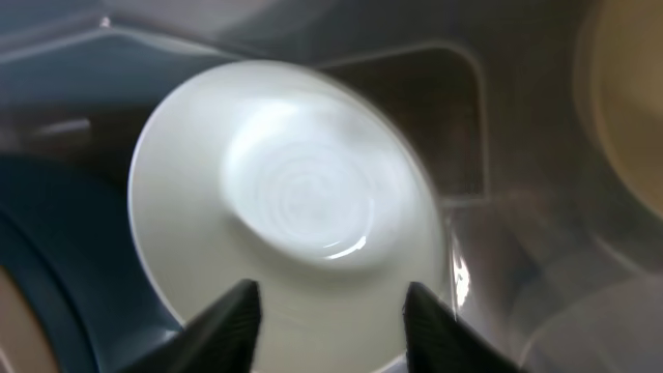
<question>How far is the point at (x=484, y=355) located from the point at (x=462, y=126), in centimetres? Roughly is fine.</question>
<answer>11</answer>
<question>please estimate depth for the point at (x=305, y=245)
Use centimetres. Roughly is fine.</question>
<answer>17</answer>
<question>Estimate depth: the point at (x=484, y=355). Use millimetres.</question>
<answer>57</answer>
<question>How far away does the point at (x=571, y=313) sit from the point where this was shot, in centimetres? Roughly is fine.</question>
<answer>15</answer>
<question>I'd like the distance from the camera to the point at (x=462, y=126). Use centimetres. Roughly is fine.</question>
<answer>14</answer>
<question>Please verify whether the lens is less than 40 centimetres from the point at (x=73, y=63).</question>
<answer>yes</answer>
